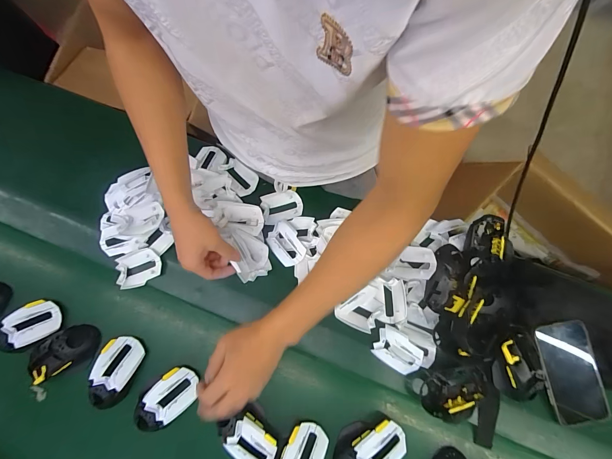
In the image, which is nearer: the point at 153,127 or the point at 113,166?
the point at 153,127

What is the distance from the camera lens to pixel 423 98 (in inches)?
8.47

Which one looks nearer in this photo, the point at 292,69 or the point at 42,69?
the point at 292,69

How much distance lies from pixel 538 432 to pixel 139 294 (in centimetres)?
71.4

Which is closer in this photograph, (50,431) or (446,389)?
(446,389)

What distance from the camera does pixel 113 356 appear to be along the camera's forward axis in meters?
0.503

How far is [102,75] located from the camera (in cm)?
78.3

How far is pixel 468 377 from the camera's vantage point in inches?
19.37

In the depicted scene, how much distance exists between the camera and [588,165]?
1.389 m

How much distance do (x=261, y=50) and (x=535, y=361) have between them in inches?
22.92

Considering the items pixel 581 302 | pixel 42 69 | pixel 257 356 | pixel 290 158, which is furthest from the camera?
pixel 42 69

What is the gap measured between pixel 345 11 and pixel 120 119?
2.455 ft

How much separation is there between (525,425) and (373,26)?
615 mm

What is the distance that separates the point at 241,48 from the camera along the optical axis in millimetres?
279

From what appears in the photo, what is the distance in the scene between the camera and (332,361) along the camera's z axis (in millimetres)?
557

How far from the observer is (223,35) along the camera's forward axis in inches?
10.55

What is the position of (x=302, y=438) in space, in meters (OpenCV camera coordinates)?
(-0.005, 0.327, 0.475)

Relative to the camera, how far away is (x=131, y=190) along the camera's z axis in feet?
1.823

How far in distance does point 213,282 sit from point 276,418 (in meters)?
0.248

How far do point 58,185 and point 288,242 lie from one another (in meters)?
0.464

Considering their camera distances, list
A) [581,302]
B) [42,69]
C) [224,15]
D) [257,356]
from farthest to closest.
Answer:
[42,69] > [581,302] > [257,356] > [224,15]

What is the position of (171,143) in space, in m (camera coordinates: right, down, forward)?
(-0.182, -0.116, 0.411)

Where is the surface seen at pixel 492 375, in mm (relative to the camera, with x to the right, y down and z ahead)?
(302, 236, 491)
